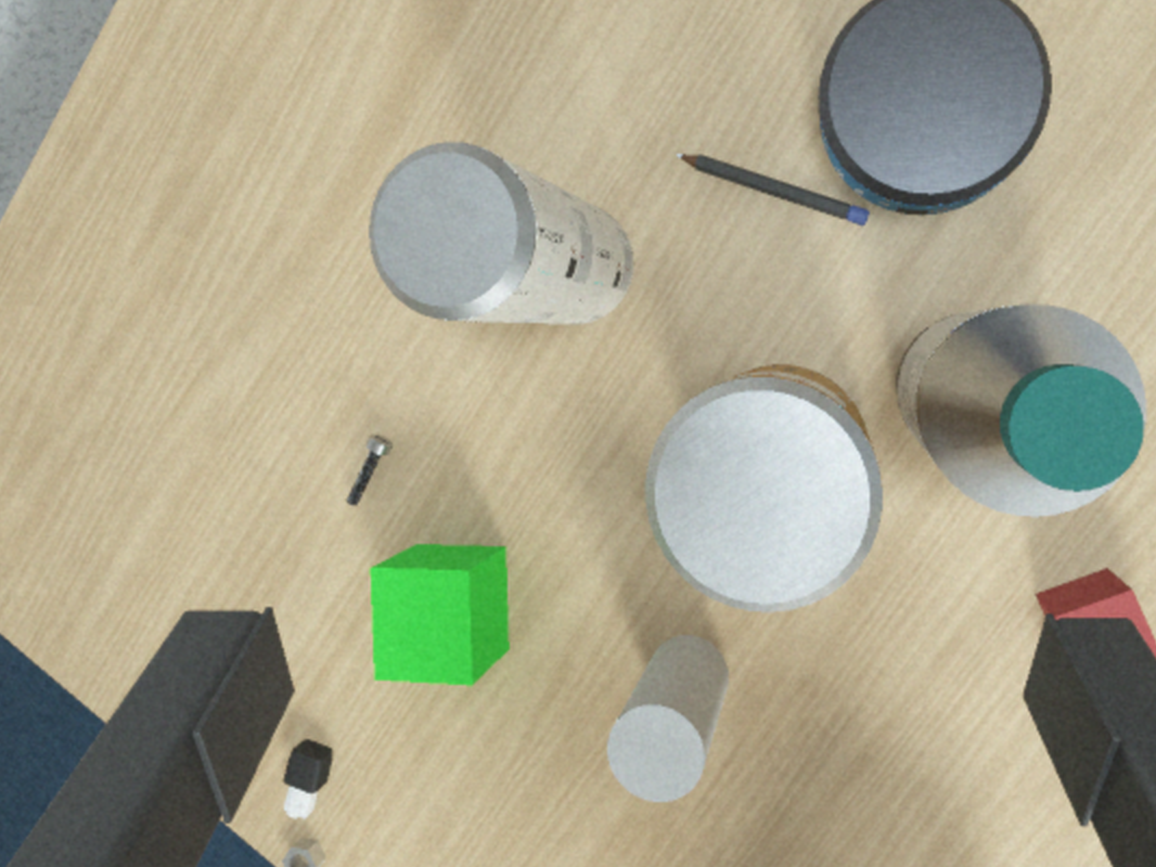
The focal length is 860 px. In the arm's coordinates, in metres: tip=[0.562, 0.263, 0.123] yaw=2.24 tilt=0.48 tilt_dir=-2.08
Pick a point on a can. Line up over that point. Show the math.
Can: at (766, 488)
Spot straight below the gripper: (755, 477)
Offset right in the image ≈ 0.003 m
Offset up in the image ≈ -0.003 m
Image right, in the arm's axes = (cos(yaw), sin(yaw)) = (cos(2.24), sin(2.24)) = (-0.620, 0.784)
Image up, in the arm's axes = (-sin(yaw), cos(yaw)) = (-0.784, -0.620)
Move = offset right * image right + offset up * image up = 0.003 * (-0.620, 0.784) + (-0.003) * (-0.784, -0.620) = (0.000, 0.004) m
New position = tip + move = (0.562, 0.263) + (0.000, 0.004) = (0.562, 0.267) m
Distance to move = sqrt(0.000^2 + 0.004^2) = 0.004 m
Already lined up (within 0.02 m)? 0.004 < 0.02, so yes
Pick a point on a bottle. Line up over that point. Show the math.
Bottle: at (1037, 417)
Spot straight below the gripper: (755, 477)
Offset right in the image ≈ 0.071 m
Offset up in the image ≈ 0.025 m
Image right, in the arm's axes = (cos(yaw), sin(yaw)) = (cos(2.24), sin(2.24)) = (-0.620, 0.784)
Image up, in the arm's axes = (-sin(yaw), cos(yaw)) = (-0.784, -0.620)
Move = offset right * image right + offset up * image up = 0.071 * (-0.620, 0.784) + 0.025 * (-0.784, -0.620) = (-0.064, 0.040) m
New position = tip + move = (0.562, 0.263) + (-0.064, 0.040) = (0.498, 0.303) m
Distance to move = sqrt((-0.064)^2 + 0.040^2) = 0.075 m
Already lined up (within 0.02 m)? 0.075 >= 0.02, so no
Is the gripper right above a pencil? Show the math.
Pencil: at (777, 189)
Spot straight below the gripper: (755, 477)
Offset right in the image ≈ -0.003 m
Offset up in the image ≈ 0.104 m
Image right, in the arm's axes = (cos(yaw), sin(yaw)) = (cos(2.24), sin(2.24)) = (-0.620, 0.784)
Image up, in the arm's axes = (-sin(yaw), cos(yaw)) = (-0.784, -0.620)
Move = offset right * image right + offset up * image up = -0.003 * (-0.620, 0.784) + 0.104 * (-0.784, -0.620) = (-0.080, -0.067) m
New position = tip + move = (0.562, 0.263) + (-0.080, -0.067) = (0.482, 0.196) m
Distance to move = sqrt((-0.080)^2 + (-0.067)^2) = 0.104 m
Lined up (within 0.02 m)? 0.104 >= 0.02, so no
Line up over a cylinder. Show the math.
Cylinder: at (669, 720)
Spot straight below the gripper: (755, 477)
Offset right in the image ≈ -0.034 m
Offset up in the image ≈ -0.096 m
Image right, in the arm's axes = (cos(yaw), sin(yaw)) = (cos(2.24), sin(2.24)) = (-0.620, 0.784)
Image up, in the arm's axes = (-sin(yaw), cos(yaw)) = (-0.784, -0.620)
Move = offset right * image right + offset up * image up = -0.034 * (-0.620, 0.784) + (-0.096) * (-0.784, -0.620) = (0.096, 0.033) m
New position = tip + move = (0.562, 0.263) + (0.096, 0.033) = (0.658, 0.296) m
Distance to move = sqrt(0.096^2 + 0.033^2) = 0.102 m
Already lined up (within 0.02 m)? 0.102 >= 0.02, so no
